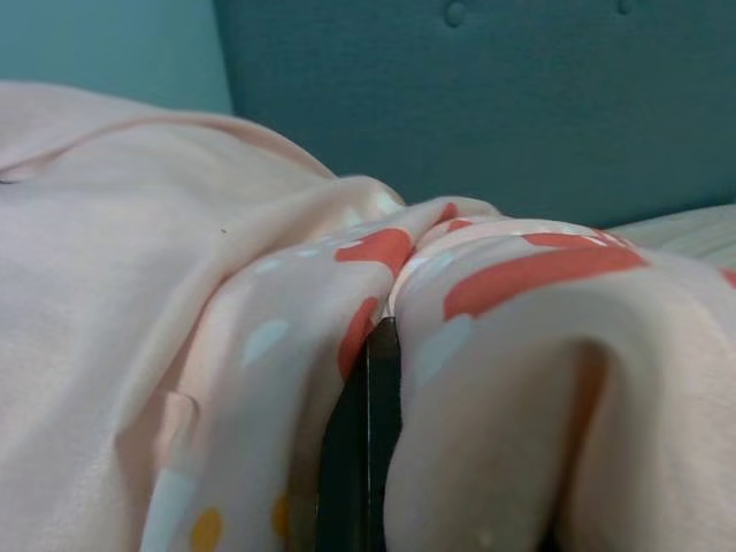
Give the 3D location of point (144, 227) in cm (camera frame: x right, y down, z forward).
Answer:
(-5.1, -1.0, 10.7)

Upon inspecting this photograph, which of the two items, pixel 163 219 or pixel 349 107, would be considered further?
pixel 349 107

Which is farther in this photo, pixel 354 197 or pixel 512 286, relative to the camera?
pixel 354 197

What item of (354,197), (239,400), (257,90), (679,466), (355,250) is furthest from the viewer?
(257,90)

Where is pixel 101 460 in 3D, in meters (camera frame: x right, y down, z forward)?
(-0.043, 0.030, 0.074)

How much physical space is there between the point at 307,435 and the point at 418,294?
0.03 metres

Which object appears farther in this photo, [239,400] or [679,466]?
[239,400]

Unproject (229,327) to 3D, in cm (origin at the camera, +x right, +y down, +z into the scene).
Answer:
(-2.6, 1.1, 8.8)

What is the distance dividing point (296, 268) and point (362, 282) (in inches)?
0.66

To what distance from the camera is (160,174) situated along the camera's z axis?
138 mm

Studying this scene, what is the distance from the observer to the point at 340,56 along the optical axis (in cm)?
40.6

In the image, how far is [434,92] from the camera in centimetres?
45.5

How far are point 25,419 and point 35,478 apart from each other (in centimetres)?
1.1

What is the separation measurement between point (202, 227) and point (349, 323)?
0.175ft

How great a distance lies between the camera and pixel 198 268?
9.9 centimetres

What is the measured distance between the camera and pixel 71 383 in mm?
81

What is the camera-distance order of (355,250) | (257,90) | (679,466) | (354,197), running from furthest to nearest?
(257,90) → (354,197) → (355,250) → (679,466)

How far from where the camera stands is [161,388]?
0.08 meters

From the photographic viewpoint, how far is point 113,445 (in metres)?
0.07

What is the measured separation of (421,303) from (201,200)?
76 millimetres

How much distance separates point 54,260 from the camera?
9.6 cm

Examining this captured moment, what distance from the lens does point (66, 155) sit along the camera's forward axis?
148 millimetres

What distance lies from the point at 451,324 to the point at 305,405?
0.03 metres
